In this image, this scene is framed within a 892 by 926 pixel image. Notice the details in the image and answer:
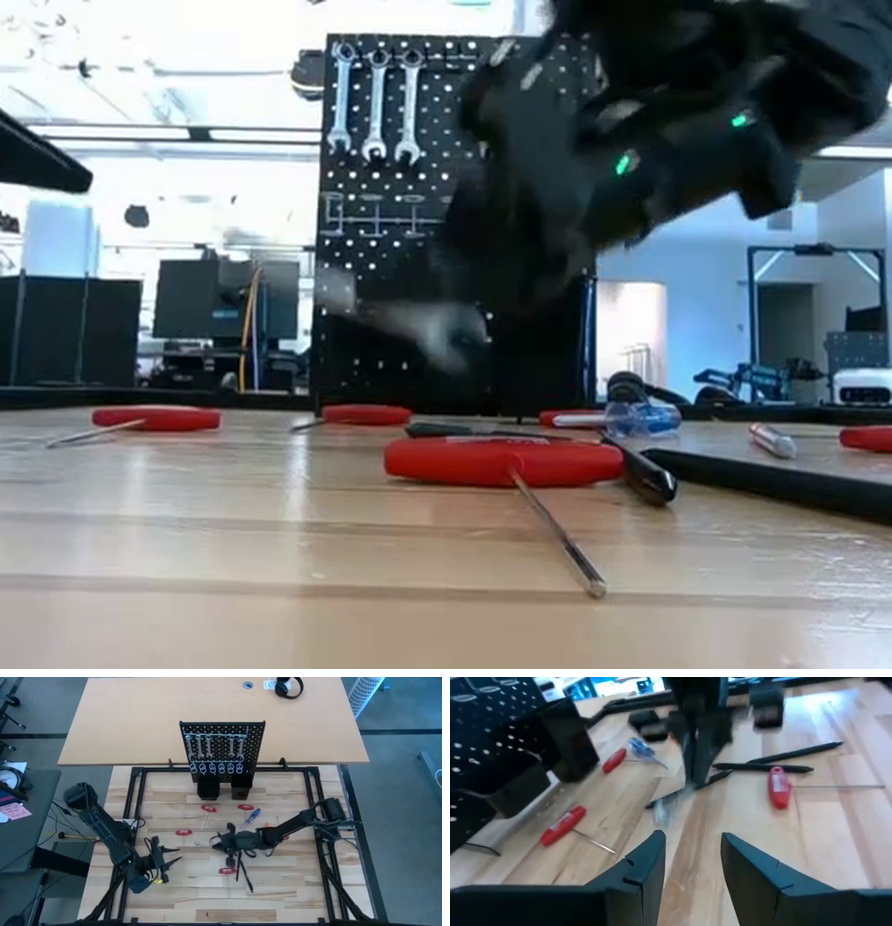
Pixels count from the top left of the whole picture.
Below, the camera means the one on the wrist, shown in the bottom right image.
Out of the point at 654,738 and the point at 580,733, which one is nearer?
the point at 654,738

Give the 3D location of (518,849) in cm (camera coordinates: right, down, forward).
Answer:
(-22.8, 7.1, 33.4)

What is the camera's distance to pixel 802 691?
52.7 centimetres

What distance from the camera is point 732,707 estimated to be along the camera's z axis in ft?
0.803

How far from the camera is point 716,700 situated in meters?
0.246

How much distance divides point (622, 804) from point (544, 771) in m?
0.124

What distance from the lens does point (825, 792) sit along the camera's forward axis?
10.79 inches

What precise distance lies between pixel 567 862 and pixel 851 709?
54.2 cm

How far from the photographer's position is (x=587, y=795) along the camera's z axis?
1.322 feet

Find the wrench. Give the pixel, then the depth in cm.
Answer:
(664, 809), 32.4 cm

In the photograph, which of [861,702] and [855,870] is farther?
[861,702]

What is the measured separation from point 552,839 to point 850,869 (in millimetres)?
351

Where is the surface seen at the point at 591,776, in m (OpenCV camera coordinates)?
(-0.158, -0.048, 0.451)

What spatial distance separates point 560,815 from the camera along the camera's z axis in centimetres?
37.3

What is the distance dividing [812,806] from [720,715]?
152 mm

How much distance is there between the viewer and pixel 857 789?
10.48 inches

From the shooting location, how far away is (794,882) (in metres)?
0.060

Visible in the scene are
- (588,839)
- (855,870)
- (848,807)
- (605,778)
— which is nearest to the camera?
(855,870)
